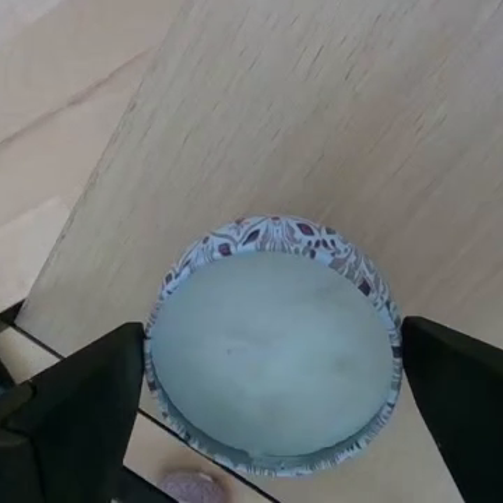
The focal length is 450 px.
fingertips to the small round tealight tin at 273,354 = 0.3 in.
